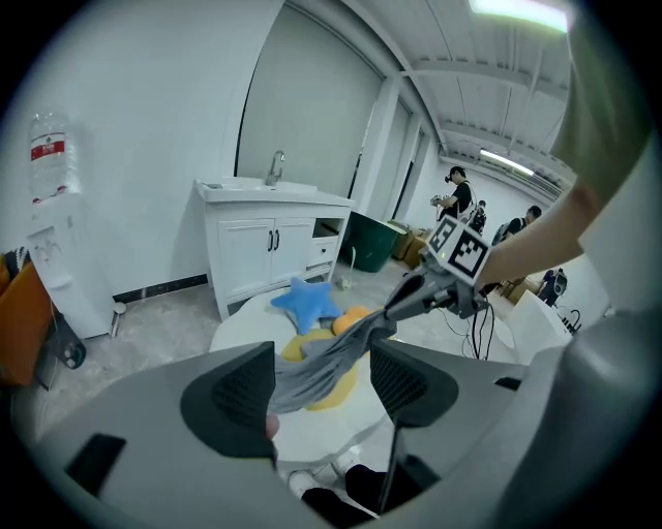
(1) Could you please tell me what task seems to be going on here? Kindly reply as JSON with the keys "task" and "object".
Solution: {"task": "handling a piece of cloth with grippers above a table", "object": "grey cloth"}
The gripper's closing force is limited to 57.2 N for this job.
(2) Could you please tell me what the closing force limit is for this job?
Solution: 57.2 N
(3) I'm trying to figure out if the surface at (411, 232) or the surface at (249, 179) is closer to the camera. Which? Answer in a sentence.
Solution: Between the surface at (411, 232) and the surface at (249, 179), the one more in the foreground is the surface at (249, 179).
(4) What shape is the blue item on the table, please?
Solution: A star shape.
(5) Can you tell me which is farther away, the surface at (416, 200) or the white sink cabinet at (270, 243)? Answer in a sentence.
Solution: Out of the surface at (416, 200) and the white sink cabinet at (270, 243), the one further from the camera is the surface at (416, 200).
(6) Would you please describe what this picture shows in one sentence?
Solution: A wide-angle view from a gripper shows a grey cloth being held over a white table with soft colourful items on it, in a bright room with a sink cabinet, a water dispenser and several people in the background.
(7) How far is the surface at (353, 277) from me, looking through this camera? Answer in a sentence.
Solution: The camera is separated from the surface at (353, 277) by 1.69 m.
